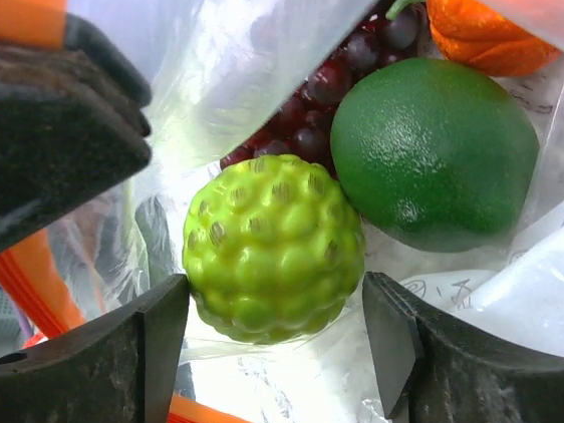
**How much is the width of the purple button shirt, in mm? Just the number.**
Purple button shirt not found.

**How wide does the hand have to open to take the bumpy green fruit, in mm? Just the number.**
66

